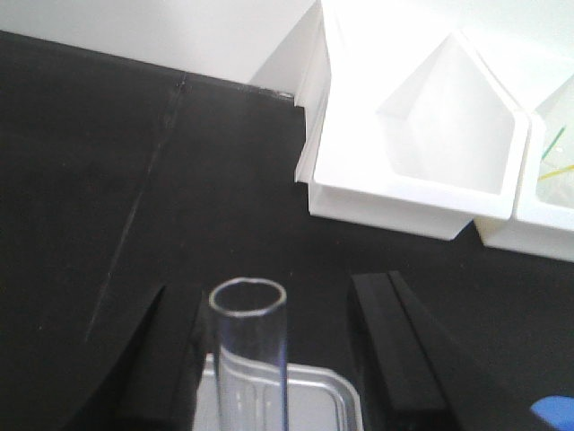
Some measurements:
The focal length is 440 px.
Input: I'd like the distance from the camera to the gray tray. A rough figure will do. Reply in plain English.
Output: Roughly 247 mm from the viewpoint.
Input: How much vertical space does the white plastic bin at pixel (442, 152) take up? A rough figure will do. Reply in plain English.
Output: I'd say 110 mm.
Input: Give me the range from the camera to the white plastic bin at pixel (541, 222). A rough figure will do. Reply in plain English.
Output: Close to 343 mm.
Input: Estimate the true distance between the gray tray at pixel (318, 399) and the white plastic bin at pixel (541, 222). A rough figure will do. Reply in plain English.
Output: Somewhere around 223 mm.
